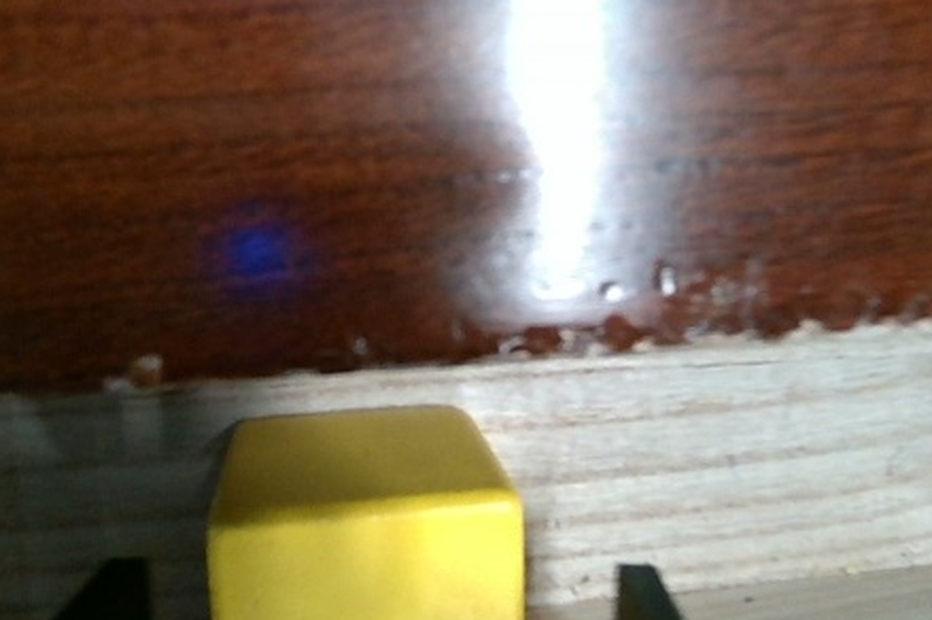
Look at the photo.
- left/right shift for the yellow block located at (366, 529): left by 0.1 cm
